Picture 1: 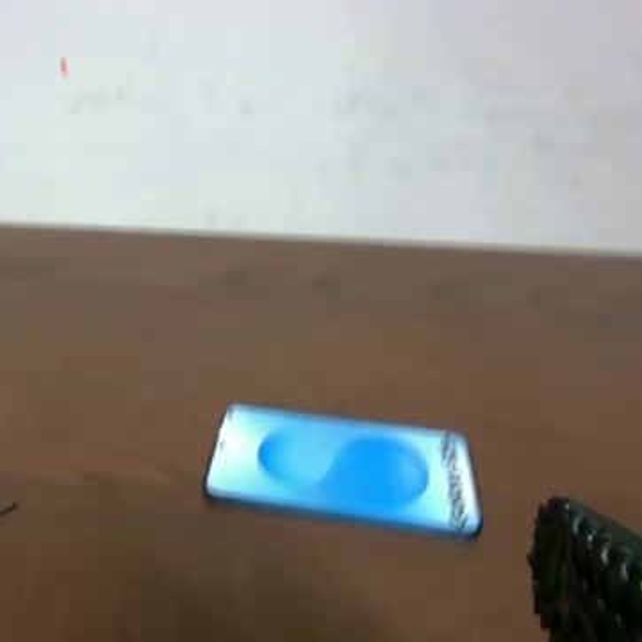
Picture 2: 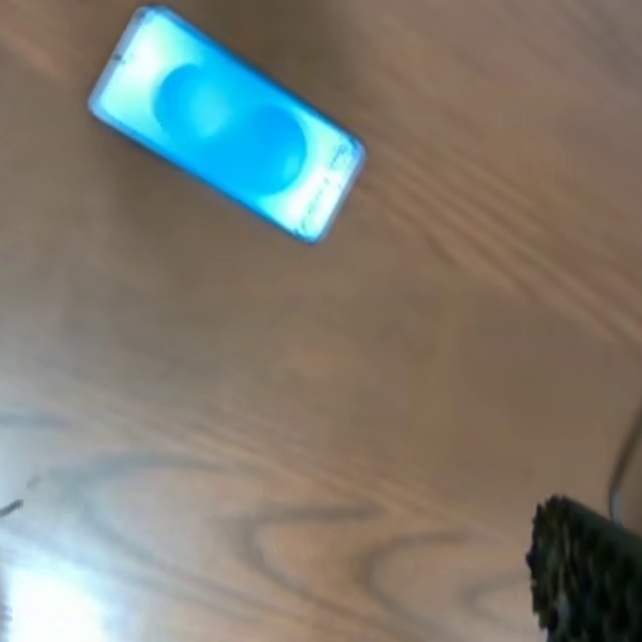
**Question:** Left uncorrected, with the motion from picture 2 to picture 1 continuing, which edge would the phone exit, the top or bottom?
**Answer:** bottom

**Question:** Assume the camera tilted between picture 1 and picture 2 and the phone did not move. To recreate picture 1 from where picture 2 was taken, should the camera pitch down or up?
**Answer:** up

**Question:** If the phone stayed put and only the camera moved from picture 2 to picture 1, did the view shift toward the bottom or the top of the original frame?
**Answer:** the top

